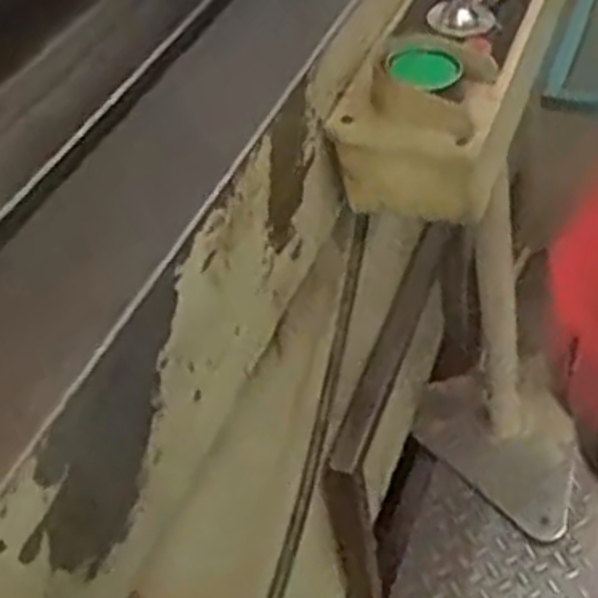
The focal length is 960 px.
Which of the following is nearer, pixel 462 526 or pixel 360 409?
pixel 360 409

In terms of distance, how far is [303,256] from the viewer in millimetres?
852

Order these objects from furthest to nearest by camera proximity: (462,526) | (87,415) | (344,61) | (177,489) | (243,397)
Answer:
(462,526) → (344,61) → (243,397) → (177,489) → (87,415)

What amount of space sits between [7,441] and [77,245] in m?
0.190

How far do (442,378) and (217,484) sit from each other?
76.6 cm

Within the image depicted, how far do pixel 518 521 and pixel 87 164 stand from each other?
852 millimetres

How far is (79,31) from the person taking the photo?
842mm

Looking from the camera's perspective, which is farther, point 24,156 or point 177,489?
point 24,156

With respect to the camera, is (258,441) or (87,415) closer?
(87,415)

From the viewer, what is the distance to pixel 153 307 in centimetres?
62.1

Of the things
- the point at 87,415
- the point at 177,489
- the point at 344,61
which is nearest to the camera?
the point at 87,415

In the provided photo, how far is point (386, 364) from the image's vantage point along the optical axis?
1.117 metres

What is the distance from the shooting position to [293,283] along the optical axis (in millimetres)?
830

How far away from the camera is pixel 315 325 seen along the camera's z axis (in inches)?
36.13

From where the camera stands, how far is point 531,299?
5.202ft

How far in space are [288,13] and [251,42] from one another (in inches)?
2.04

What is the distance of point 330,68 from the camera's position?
33.38 inches

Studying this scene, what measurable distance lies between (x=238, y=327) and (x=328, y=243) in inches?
8.25

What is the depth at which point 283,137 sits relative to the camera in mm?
781

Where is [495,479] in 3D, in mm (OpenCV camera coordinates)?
(281, 256, 1378)

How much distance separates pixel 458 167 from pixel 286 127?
152mm

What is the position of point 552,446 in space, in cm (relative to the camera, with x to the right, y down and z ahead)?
(36.6, 21.3, 138.7)

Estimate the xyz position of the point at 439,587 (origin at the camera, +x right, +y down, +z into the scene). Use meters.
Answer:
(0.186, 0.375, 1.290)
